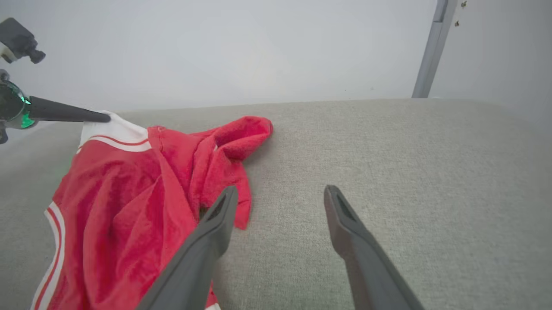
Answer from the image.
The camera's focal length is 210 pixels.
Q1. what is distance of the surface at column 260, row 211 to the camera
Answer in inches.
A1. 8.7in

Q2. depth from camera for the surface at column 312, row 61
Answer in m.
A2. 0.509m

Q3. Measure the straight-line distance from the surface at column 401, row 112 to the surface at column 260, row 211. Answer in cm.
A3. 28.2cm

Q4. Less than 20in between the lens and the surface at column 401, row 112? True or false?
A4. true

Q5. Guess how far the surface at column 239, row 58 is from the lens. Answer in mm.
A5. 519mm

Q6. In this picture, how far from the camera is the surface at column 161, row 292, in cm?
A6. 5.6cm

